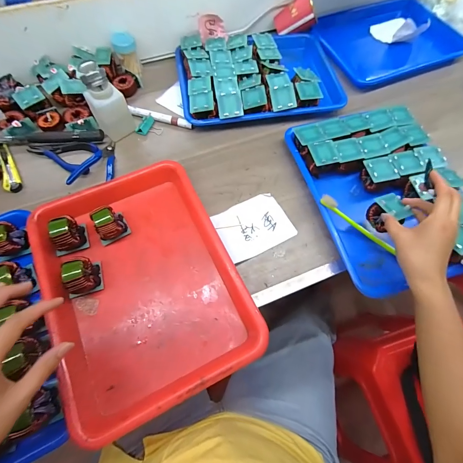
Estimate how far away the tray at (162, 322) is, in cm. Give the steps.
Edge pixels: (68, 195), (178, 404)
Physical size ≈ 33.8 cm
Size in the image = √((178 - 68)² + (404 - 195)²) = 236 px
Focal length ≈ 260 px
Depth = focal length · physical size / size in the image = 260 · 33.8 / 236 = 37.2 cm
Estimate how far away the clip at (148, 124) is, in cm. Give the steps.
Edge pixels: (135, 131), (162, 130)
Physical size ≈ 5.2 cm
Size in the image = √((162 - 135)² + (131 - 130)²) = 27 px
Depth = focal length · physical size / size in the image = 260 · 5.2 / 27 = 50.1 cm
